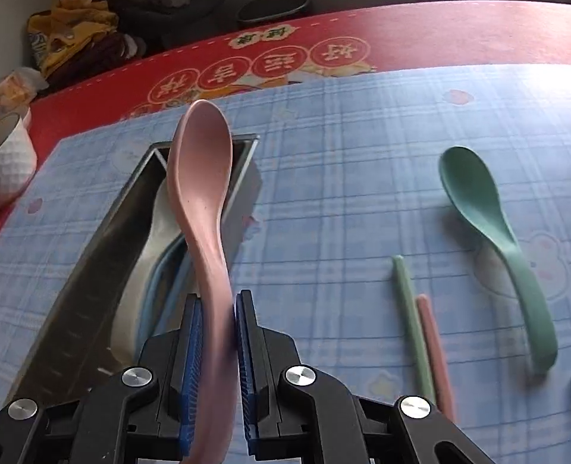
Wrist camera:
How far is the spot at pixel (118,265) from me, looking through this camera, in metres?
0.242
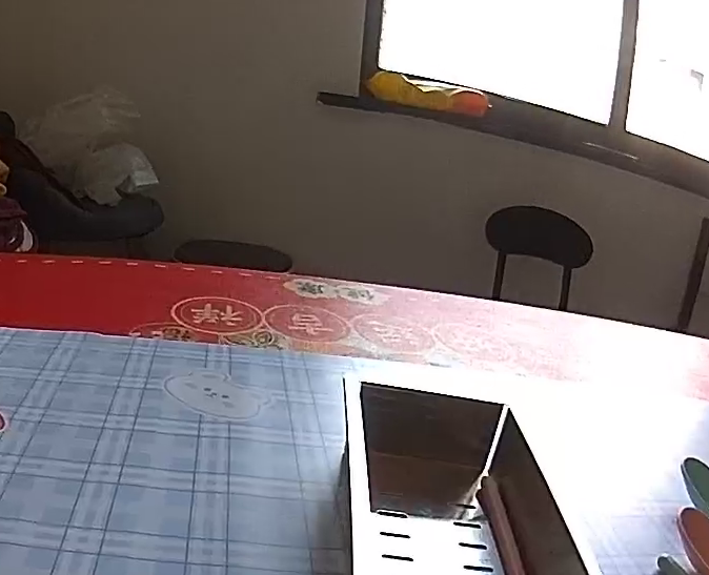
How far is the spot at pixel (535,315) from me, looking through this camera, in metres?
0.680
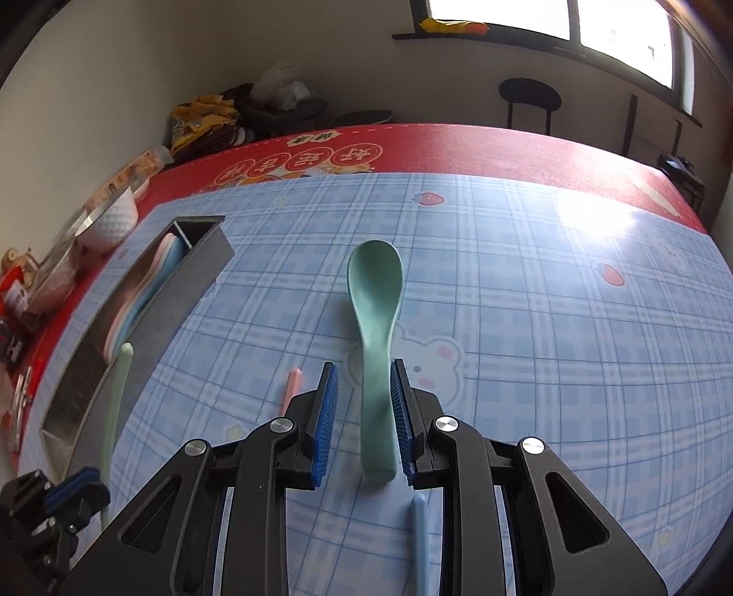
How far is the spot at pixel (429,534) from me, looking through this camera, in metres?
0.097
